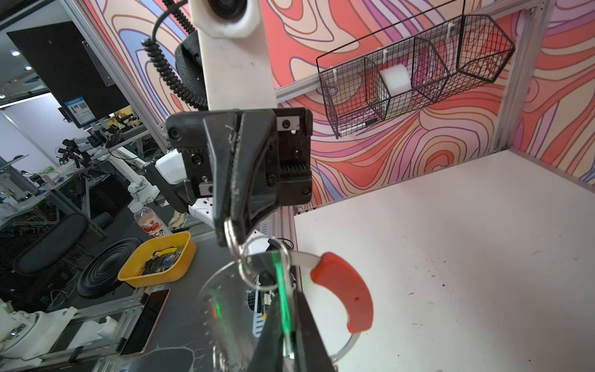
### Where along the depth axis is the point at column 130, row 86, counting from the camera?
Approximately 55.7 cm

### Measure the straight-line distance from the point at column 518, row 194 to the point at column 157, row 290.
Approximately 106.8 cm

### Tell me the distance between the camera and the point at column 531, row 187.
Approximately 54.4 cm

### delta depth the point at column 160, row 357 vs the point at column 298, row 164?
Approximately 34.1 cm

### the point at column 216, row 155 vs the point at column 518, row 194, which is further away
The point at column 518, row 194

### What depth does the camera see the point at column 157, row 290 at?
Approximately 67.4 cm

